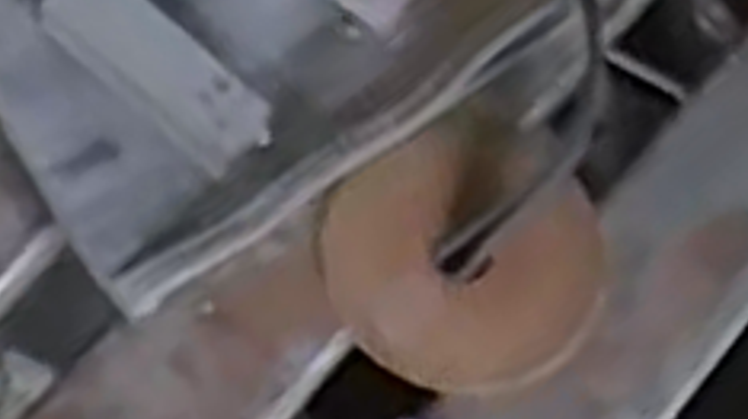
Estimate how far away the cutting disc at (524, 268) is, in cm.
50.5
